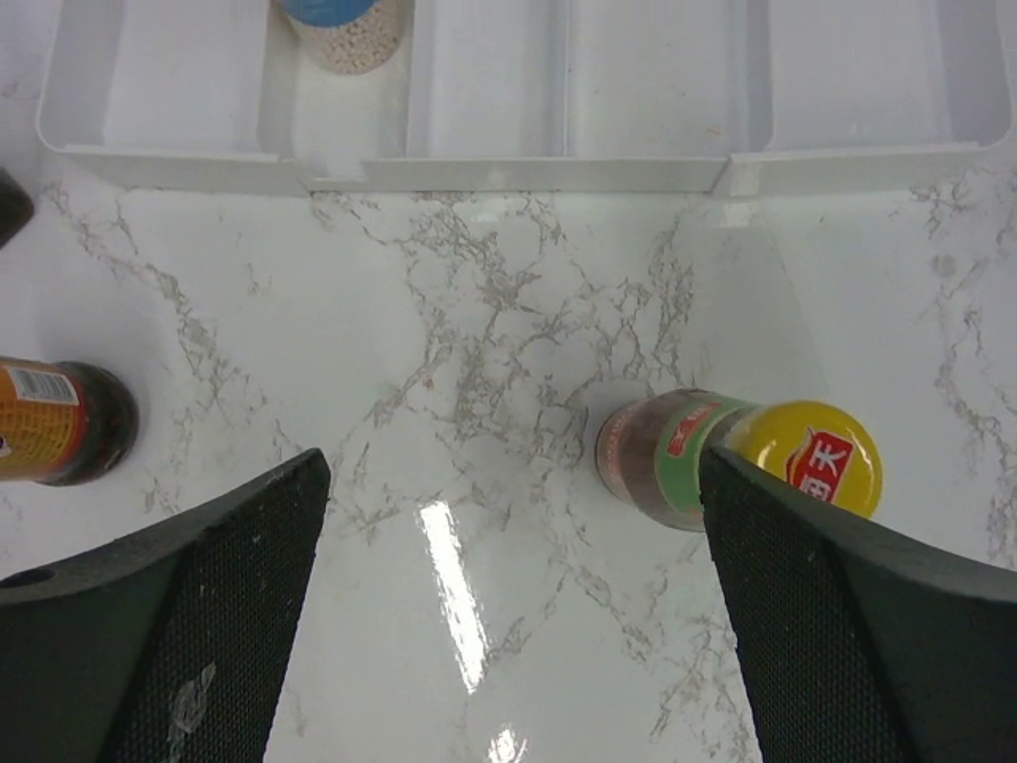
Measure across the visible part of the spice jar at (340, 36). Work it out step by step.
Actual size ~ 5.6 cm
Edge pixels: (297, 36), (401, 36)
Size in the image = 401 - 297 = 104 px
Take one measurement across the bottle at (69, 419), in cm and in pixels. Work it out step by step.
Actual size ~ 6.1 cm
Edge pixels: (69, 363), (69, 484)
Size in the image = 484 - 363 = 121 px
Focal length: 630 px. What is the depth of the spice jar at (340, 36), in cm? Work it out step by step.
Distance = focal length * actual size / size in the image = 630 * 5.6 / 104 = 33.9 cm
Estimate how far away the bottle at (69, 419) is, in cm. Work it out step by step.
Distance = focal length * actual size / size in the image = 630 * 6.1 / 121 = 31.8 cm
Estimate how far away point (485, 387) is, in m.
0.335
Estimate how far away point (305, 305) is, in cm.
34.7
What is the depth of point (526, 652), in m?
0.317
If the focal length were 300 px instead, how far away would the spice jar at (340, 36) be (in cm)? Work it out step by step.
Distance = focal length * actual size / size in the image = 300 * 5.6 / 104 = 16.2 cm
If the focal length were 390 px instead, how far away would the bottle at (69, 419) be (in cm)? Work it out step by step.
Distance = focal length * actual size / size in the image = 390 * 6.1 / 121 = 19.7 cm
